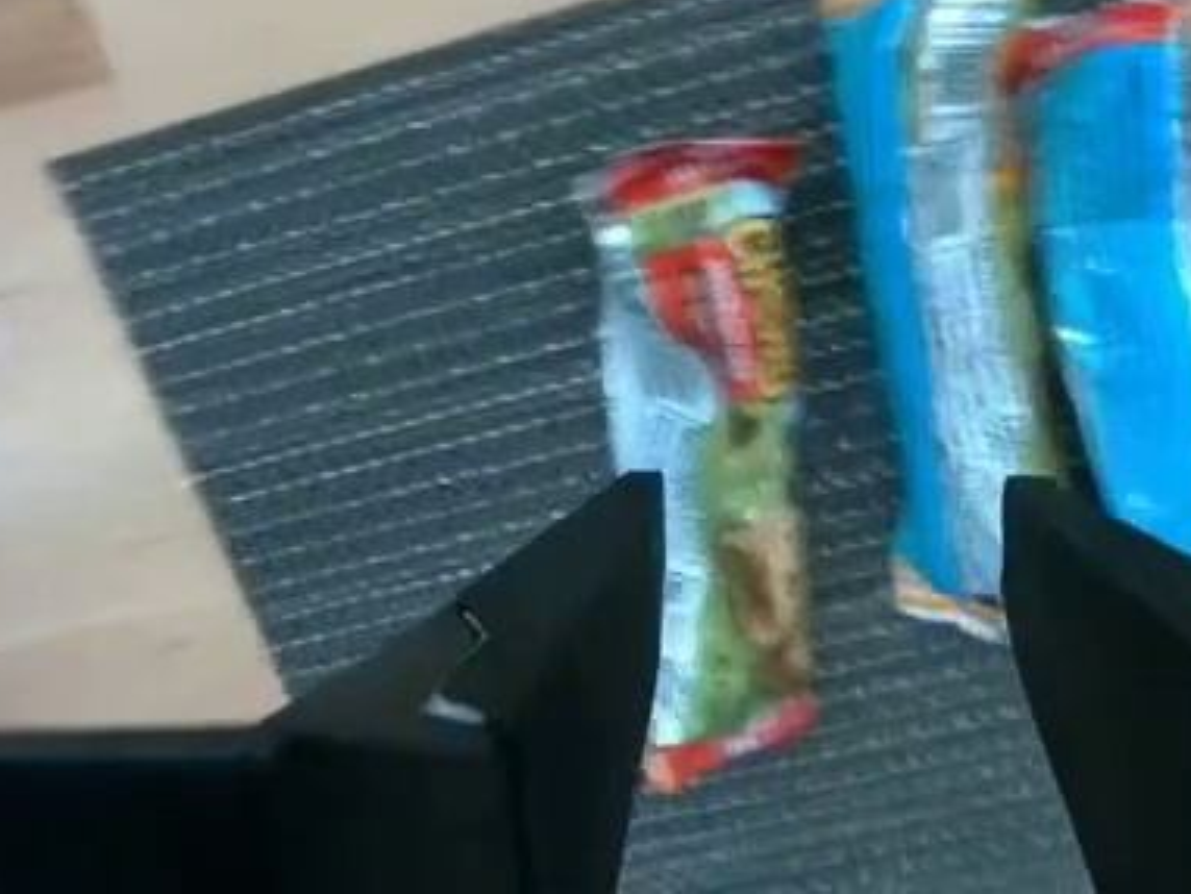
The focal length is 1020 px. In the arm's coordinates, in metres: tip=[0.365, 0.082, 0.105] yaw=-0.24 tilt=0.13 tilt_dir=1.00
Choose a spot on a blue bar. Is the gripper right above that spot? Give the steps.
Blue bar: at (936, 267)
Going straight down, the gripper lands at: (780, 353)
Offset right in the image ≈ 0.027 m
Offset up in the image ≈ 0.016 m
Image right, in the arm's axes = (cos(yaw), sin(yaw)) = (cos(-0.24), sin(-0.24)) = (0.971, -0.238)
Image up, in the arm's axes = (-sin(yaw), cos(yaw)) = (0.238, 0.971)
Move = offset right * image right + offset up * image up = 0.027 * (0.971, -0.238) + 0.016 * (0.238, 0.971) = (0.030, 0.009) m
New position = tip + move = (0.365, 0.082) + (0.030, 0.009) = (0.395, 0.091) m
Length of the move = sqrt(0.030^2 + 0.009^2) = 0.031 m
Lined up (within 0.02 m)? 0.031 >= 0.02, so no
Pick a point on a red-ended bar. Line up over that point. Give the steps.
Red-ended bar: at (708, 445)
Going straight down, the gripper lands at: (780, 353)
Offset right in the image ≈ -0.013 m
Offset up in the image ≈ -0.019 m
Image right, in the arm's axes = (cos(yaw), sin(yaw)) = (cos(-0.24), sin(-0.24)) = (0.971, -0.238)
Image up, in the arm's axes = (-sin(yaw), cos(yaw)) = (0.238, 0.971)
Move = offset right * image right + offset up * image up = -0.013 * (0.971, -0.238) + (-0.019) * (0.238, 0.971) = (-0.017, -0.015) m
New position = tip + move = (0.365, 0.082) + (-0.017, -0.015) = (0.348, 0.067) m
Length of the move = sqrt((-0.017)^2 + (-0.015)^2) = 0.023 m
Lined up before moving (within 0.02 m)? 0.023 >= 0.02, so no
